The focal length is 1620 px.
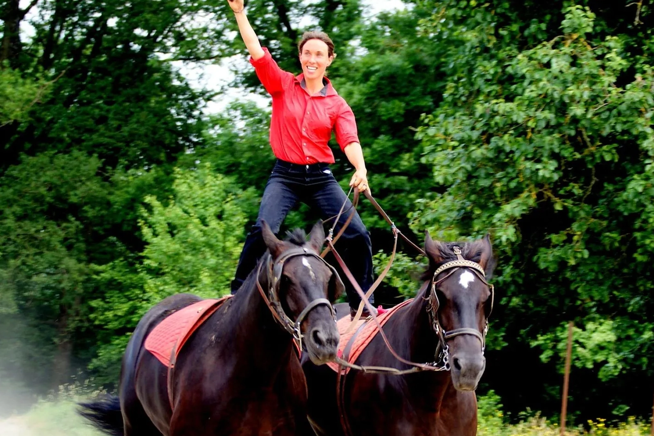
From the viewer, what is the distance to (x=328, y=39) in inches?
438

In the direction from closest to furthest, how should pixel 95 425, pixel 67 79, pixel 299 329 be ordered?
1. pixel 299 329
2. pixel 95 425
3. pixel 67 79

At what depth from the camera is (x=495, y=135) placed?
21.9 meters

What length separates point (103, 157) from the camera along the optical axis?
39.1 metres

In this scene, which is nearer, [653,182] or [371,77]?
[653,182]

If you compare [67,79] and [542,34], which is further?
[67,79]

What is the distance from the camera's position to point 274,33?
125 ft

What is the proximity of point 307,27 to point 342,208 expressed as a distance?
2836 centimetres

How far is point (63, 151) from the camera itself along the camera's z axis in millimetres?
38281

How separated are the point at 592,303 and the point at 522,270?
192 centimetres

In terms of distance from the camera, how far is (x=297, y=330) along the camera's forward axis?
857cm

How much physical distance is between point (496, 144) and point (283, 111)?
34.5 ft

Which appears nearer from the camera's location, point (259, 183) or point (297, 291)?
point (297, 291)

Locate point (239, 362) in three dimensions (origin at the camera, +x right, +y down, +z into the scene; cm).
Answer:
(-52, 85, 956)

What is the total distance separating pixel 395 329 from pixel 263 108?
1036 inches

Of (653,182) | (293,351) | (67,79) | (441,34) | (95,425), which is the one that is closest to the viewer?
(293,351)

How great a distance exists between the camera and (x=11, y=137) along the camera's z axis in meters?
39.0

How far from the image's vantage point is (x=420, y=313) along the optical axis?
9898 mm

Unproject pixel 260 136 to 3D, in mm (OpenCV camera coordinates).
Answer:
(-1433, -1751, 35031)

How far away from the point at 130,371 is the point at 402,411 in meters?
3.32

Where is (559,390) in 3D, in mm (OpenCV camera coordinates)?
(4197, 3114, 29266)

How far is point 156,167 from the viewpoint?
37625 millimetres

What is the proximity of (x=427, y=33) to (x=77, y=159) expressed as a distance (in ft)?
38.9
